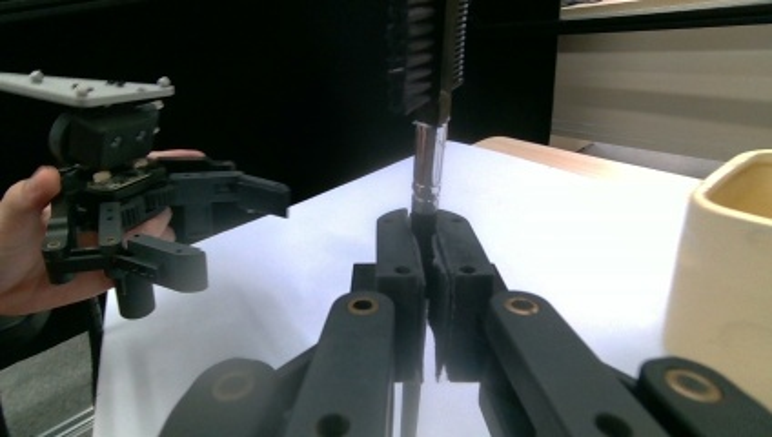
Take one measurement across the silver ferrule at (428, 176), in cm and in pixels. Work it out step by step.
True span: about 2.0 cm
Opposite edges: (427, 212), (431, 126)
Span in pixels = sqrt((431 - 427)^2 + (212 - 126)^2) = 86 px
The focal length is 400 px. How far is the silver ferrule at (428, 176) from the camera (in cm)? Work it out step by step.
Distance = focal length * true span / span in pixels = 400 * 2.0 / 86 = 9.3 cm
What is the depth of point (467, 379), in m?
0.08
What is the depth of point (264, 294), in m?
0.36
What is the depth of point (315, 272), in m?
0.38
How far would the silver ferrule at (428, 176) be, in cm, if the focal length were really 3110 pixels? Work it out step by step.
Distance = focal length * true span / span in pixels = 3110 * 2.0 / 86 = 72.3 cm
